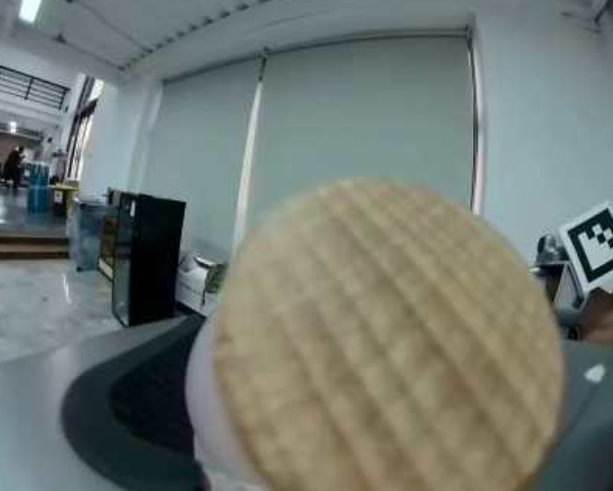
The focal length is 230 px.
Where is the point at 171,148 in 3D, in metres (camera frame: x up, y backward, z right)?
(1.104, -2.393, -1.623)

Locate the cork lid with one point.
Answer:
[385, 356]

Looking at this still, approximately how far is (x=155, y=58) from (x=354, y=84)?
2757 millimetres

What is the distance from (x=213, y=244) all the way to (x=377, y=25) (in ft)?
7.78

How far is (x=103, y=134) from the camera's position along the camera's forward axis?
9.478ft

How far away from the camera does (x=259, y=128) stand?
6.066 ft

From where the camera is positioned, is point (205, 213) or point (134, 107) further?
point (134, 107)

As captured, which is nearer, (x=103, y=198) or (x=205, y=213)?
(x=205, y=213)

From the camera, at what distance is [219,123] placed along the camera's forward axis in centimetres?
204.8

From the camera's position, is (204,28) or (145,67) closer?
(204,28)

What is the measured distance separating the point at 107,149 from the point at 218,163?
95.49 inches

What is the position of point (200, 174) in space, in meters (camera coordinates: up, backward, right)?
(0.694, -2.189, -1.083)

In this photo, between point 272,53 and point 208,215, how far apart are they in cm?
169.3

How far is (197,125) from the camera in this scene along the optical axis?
7.168 feet

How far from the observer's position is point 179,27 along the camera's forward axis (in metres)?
1.69

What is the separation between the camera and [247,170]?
1933mm

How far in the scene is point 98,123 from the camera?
3.01 m

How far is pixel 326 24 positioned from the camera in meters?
1.34
